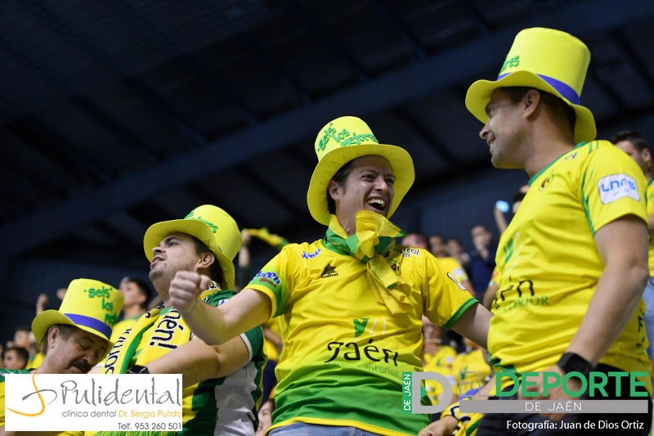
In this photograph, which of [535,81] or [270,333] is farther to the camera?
[270,333]

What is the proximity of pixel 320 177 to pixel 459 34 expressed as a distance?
8.30 metres

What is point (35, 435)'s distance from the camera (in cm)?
346

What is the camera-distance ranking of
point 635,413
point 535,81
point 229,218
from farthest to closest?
point 229,218 → point 535,81 → point 635,413

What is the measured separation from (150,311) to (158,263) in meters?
0.21

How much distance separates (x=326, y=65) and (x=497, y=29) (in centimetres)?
229

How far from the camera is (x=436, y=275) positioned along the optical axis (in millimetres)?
3191

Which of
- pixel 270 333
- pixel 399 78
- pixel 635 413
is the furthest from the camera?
pixel 399 78

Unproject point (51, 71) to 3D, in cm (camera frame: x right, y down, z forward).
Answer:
(-328, -174, 1034)

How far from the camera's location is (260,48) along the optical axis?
11023mm

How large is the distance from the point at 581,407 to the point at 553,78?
102cm

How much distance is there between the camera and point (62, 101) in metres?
11.6

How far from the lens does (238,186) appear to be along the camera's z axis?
13.7 meters

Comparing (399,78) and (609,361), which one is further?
(399,78)

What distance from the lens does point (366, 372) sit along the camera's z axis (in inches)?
113

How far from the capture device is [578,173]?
7.52 ft

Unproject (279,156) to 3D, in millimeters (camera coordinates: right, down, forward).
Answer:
(-723, -927, 13164)

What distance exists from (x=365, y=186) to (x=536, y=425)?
142 centimetres

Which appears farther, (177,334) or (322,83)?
(322,83)

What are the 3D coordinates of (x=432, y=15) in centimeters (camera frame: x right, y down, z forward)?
(131, -254, 1088)

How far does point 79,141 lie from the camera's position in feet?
41.4

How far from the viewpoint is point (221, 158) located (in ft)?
41.8

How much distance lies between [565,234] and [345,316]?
0.96 m
